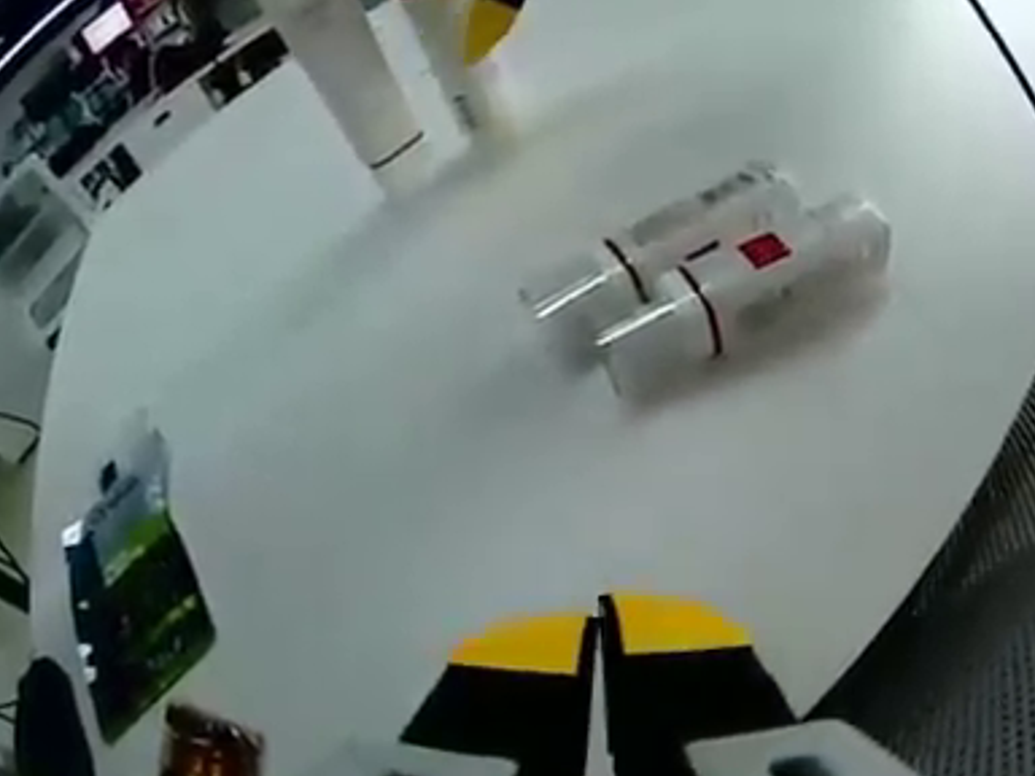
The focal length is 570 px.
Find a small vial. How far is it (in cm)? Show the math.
Position in the image: (772, 281)
Endpoints: (726, 248), (763, 334)
Apparent size = sqrt((763 - 726)**2 + (334 - 248)**2) = 94 px
True size ~ 3.4 cm
Depth = focal length * true size / apparent size = 570 * 3.4 / 94 = 20.6 cm
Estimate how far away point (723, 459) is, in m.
0.181
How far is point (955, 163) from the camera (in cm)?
23.7
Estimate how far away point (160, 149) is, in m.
1.677
